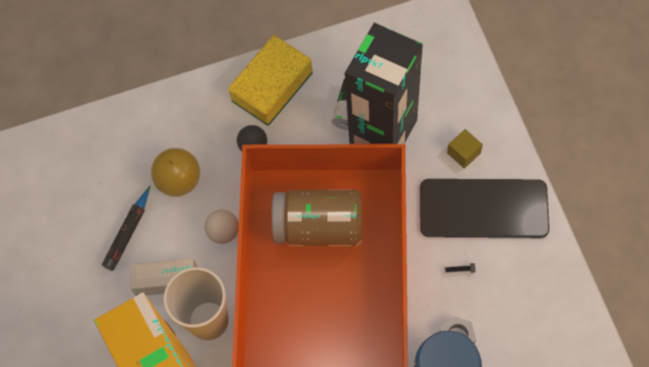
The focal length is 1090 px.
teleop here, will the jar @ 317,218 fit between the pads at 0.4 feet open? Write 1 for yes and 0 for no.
1
